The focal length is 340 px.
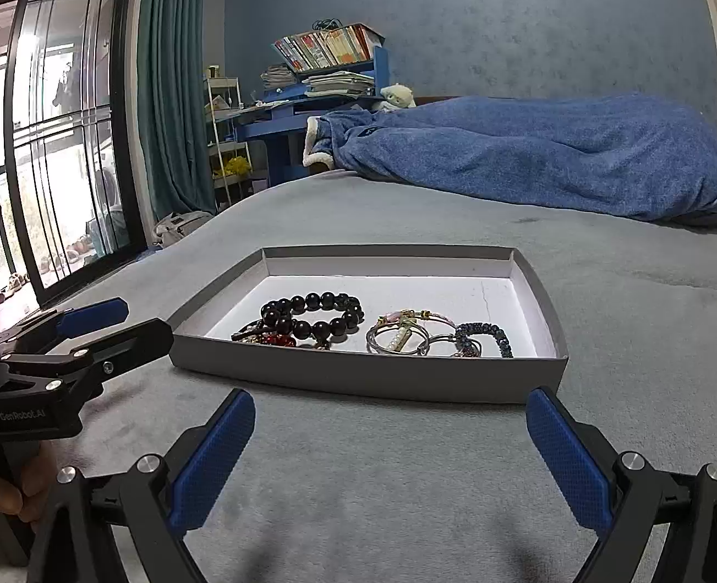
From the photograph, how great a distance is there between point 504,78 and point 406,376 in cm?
177.4

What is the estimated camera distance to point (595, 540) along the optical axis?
0.094 metres

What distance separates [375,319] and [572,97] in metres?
1.716

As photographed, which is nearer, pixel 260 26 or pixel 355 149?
pixel 355 149

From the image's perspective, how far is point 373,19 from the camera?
148.5 cm

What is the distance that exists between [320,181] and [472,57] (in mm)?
1227

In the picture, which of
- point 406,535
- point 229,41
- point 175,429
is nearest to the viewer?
point 406,535

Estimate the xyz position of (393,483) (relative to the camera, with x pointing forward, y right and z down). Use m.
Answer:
(0.151, 0.016, 0.097)

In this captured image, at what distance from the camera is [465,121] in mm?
1047

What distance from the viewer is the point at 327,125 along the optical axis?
3.424ft

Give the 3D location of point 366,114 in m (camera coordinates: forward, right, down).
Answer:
(1.231, 0.019, -0.710)

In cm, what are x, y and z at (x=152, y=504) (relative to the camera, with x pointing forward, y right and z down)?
(5.2, -4.6, 4.5)

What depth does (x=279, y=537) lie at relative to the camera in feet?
0.409

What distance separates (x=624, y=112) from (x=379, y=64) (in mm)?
1249

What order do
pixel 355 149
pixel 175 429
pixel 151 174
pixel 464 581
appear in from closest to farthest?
pixel 464 581 < pixel 175 429 < pixel 355 149 < pixel 151 174

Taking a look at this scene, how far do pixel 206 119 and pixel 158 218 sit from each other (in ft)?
2.390

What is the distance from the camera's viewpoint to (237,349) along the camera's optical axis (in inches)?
8.50

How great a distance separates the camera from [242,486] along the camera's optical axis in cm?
15.2

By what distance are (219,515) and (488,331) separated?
229mm

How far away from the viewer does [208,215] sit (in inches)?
67.56

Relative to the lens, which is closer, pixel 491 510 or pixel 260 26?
pixel 491 510

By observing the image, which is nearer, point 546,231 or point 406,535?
point 406,535

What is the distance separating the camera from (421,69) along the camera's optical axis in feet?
5.010
